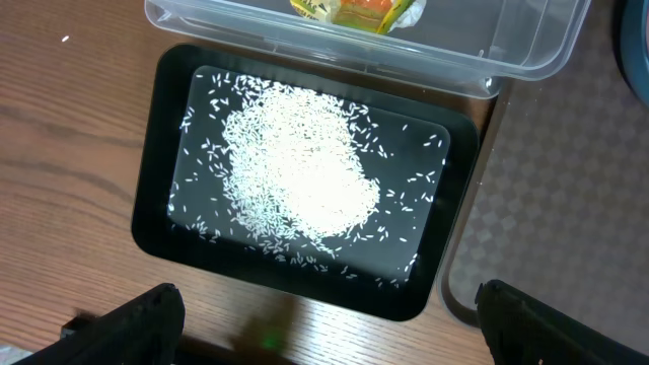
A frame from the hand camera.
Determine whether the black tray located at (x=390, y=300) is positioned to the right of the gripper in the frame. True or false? True.
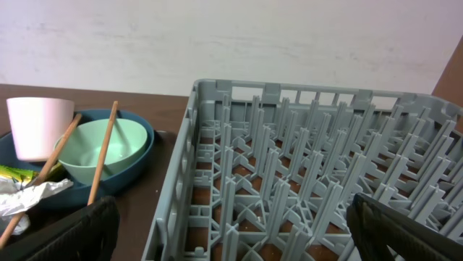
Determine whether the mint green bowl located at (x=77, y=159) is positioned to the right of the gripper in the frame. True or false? False.
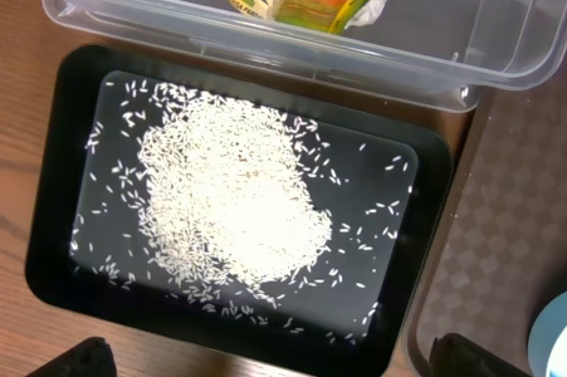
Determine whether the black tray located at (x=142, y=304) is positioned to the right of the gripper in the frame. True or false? False.
